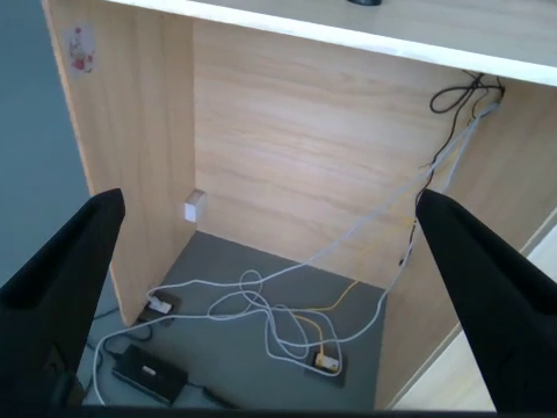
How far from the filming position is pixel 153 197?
0.976 meters

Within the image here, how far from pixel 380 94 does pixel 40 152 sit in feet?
4.816

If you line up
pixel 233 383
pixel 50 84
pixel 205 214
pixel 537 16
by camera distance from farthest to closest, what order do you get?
pixel 50 84 → pixel 205 214 → pixel 233 383 → pixel 537 16

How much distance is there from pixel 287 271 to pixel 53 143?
1223mm

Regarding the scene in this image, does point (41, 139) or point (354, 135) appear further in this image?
point (41, 139)

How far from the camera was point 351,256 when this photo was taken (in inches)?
49.22

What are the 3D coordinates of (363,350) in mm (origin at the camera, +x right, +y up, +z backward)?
(247, -414, -1132)

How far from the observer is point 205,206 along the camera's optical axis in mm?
1281

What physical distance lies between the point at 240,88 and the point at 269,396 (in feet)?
2.693

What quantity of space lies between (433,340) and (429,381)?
0.085 metres

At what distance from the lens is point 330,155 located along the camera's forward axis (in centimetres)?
104.7

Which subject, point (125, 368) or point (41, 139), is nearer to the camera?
point (125, 368)

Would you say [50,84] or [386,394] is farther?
[50,84]

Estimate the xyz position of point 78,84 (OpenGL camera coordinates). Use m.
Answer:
(-0.331, 0.206, -0.601)

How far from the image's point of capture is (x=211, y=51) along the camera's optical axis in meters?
0.950

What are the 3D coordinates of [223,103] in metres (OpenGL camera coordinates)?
(-0.152, 0.286, -1.030)

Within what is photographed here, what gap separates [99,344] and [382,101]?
0.991 meters

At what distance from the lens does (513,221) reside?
0.615 metres

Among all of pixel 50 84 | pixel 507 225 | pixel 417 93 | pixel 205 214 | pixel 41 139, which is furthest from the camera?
pixel 50 84

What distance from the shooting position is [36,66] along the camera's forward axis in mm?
2010

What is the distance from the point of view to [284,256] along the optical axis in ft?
4.375

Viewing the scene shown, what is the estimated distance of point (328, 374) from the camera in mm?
1066

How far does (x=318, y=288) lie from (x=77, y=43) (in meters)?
0.966
